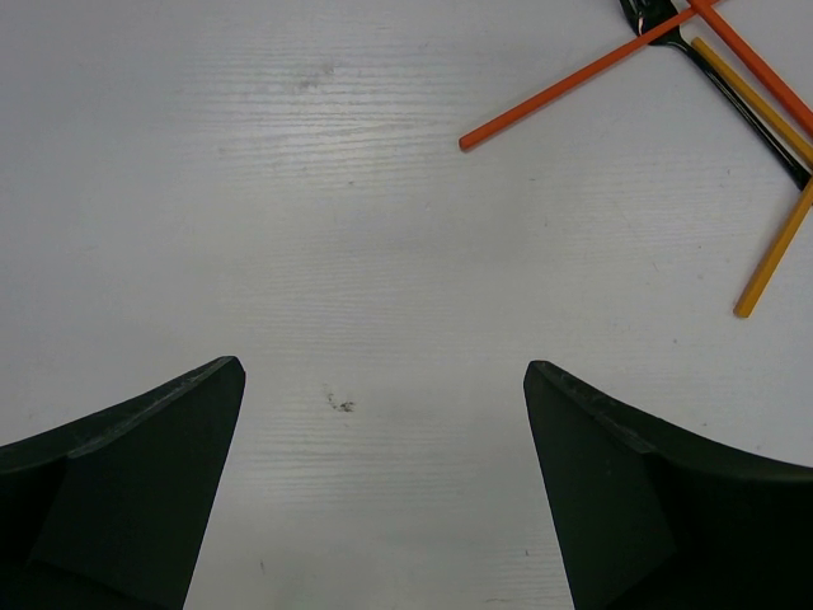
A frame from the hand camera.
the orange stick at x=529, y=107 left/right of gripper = right
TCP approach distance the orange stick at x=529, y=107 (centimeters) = 17.7
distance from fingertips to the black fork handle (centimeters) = 27.2
